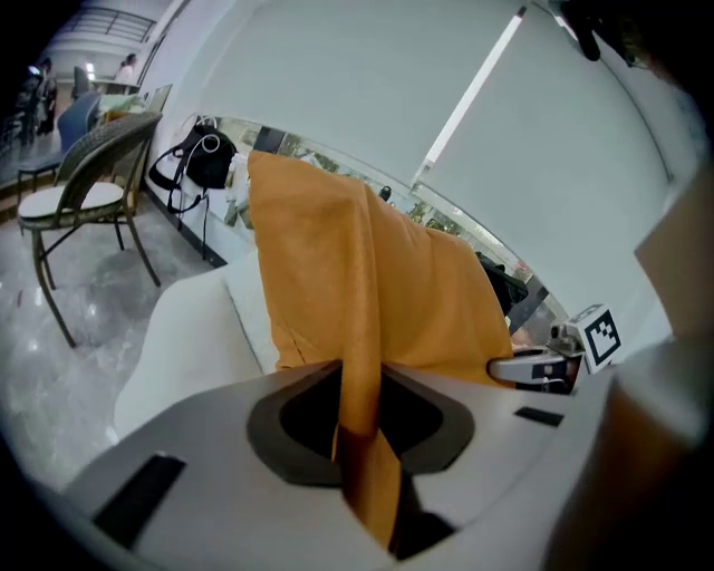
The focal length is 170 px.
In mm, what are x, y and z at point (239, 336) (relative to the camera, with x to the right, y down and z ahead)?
(-229, 104, 278)

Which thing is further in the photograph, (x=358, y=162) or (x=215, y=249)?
(x=215, y=249)

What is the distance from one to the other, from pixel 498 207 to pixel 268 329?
85.2cm

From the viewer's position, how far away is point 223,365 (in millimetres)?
234

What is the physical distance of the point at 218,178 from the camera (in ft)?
1.822

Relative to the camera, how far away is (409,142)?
1.682 ft

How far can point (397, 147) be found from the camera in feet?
1.746

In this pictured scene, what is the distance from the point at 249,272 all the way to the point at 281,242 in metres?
0.250

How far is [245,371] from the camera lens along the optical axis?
0.270 m

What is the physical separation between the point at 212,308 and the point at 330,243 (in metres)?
0.290

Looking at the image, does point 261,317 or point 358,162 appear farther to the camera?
point 358,162

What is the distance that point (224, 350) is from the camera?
244 mm

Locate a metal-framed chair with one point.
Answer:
(77, 202)

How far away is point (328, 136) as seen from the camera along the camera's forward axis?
56.8 centimetres

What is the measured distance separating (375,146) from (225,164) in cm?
65.7

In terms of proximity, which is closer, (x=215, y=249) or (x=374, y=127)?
(x=374, y=127)

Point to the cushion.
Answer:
[358,279]

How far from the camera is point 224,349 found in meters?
0.245

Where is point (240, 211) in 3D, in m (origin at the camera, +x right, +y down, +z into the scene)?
(-0.407, -0.248, 0.489)
